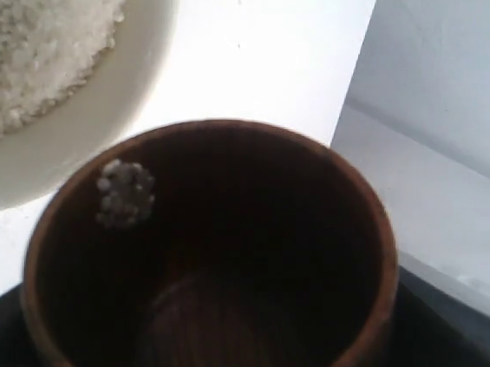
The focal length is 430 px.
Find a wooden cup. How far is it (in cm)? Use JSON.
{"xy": [213, 259], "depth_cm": 13.1}
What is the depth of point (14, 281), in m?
0.246
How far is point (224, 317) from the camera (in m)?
0.126
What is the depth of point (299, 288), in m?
0.124
